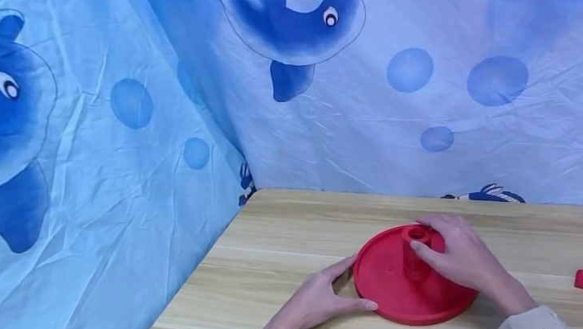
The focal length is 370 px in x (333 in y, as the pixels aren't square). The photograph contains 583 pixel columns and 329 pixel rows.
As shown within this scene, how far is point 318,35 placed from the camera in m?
0.588

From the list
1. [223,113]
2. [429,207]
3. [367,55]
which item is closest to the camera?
[367,55]

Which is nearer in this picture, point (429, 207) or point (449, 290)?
point (449, 290)

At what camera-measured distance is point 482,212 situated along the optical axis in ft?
2.113

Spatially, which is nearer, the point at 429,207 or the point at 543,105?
the point at 543,105

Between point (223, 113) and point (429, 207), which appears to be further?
point (223, 113)

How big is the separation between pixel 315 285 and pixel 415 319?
0.488 ft

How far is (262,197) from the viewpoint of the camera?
32.16 inches

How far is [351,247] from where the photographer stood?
0.652 meters

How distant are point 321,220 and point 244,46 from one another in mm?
358

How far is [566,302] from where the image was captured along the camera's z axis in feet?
1.432

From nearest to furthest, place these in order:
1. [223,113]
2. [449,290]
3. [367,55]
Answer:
[449,290] → [367,55] → [223,113]

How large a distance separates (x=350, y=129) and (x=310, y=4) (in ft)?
0.739

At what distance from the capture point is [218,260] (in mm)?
685

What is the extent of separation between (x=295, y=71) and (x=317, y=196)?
287mm

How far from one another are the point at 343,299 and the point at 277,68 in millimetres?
419

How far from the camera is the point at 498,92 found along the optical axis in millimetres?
533

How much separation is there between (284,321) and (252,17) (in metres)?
0.487

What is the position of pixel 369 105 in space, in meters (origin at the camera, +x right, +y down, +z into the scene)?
(0.130, -0.110, 0.621)

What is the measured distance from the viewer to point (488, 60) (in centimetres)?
51.3

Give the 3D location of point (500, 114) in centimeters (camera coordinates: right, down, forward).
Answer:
(33.1, -9.3, 55.0)

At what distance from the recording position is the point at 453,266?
0.413 meters

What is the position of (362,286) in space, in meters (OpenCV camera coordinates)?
(0.105, 0.208, 0.551)
